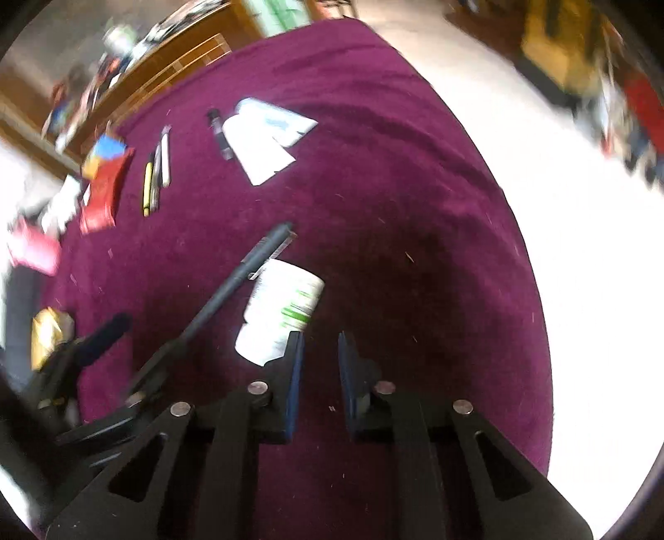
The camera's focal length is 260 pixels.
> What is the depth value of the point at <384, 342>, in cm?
The distance from the camera to the point at <384, 342> is 13.8 centimetres.
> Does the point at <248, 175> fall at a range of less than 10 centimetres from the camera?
No
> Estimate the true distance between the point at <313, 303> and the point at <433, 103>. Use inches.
The point at <313, 303> and the point at <433, 103> are 7.7 inches apart.
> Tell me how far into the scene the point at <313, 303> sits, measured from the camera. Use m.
The z-distance from the camera to the point at <313, 303> is 0.156 metres.
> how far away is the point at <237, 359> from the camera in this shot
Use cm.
The distance between the lens and the point at <237, 359> is 16.3 centimetres.
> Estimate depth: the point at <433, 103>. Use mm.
Measured from the camera, the point at <433, 103> is 170 millimetres away.
